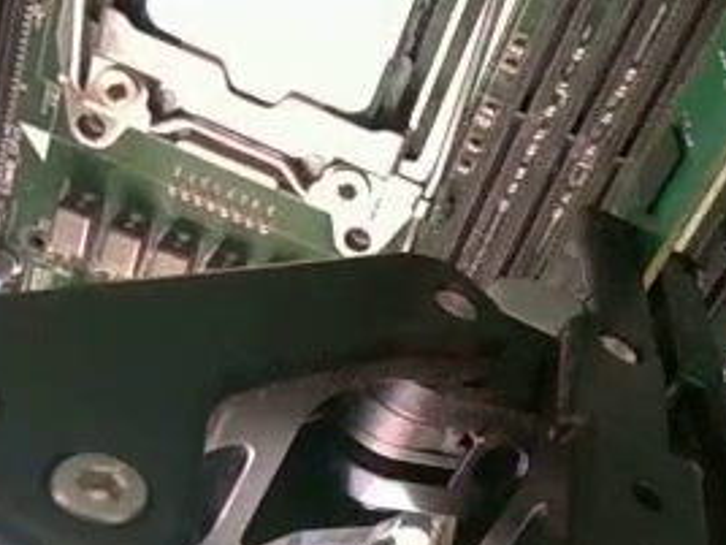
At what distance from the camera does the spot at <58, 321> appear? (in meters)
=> 0.092
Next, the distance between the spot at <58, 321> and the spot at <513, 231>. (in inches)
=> 5.2
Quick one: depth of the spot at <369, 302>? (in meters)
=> 0.114
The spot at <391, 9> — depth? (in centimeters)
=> 19.2
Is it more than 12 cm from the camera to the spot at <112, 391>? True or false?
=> false
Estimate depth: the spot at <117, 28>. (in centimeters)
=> 20.5
